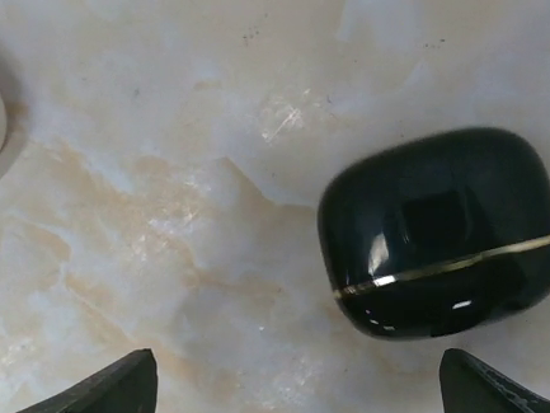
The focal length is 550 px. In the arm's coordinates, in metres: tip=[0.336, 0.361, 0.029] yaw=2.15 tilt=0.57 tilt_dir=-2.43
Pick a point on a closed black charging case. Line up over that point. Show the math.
Closed black charging case: pixel (441, 235)
Spot straight below the gripper: (301, 344)
Offset right in the picture ~ 0.033 m
Offset up in the picture ~ 0.039 m
Picture right, in the arm's axes = (cos(yaw), sin(yaw)) = (cos(2.15), sin(2.15)) = (-0.547, 0.837)
Picture up, in the arm's axes = (-sin(yaw), cos(yaw)) = (-0.837, -0.547)
Move = offset right * picture right + offset up * picture up = 0.033 * (-0.547, 0.837) + 0.039 * (-0.837, -0.547) = (-0.051, 0.006) m
New position = tip + move = (0.336, 0.361) + (-0.051, 0.006) = (0.285, 0.367) m
Distance to move = sqrt((-0.051)**2 + 0.006**2) = 0.051 m
Already lined up (within 0.02 m)? 0.051 >= 0.02, so no
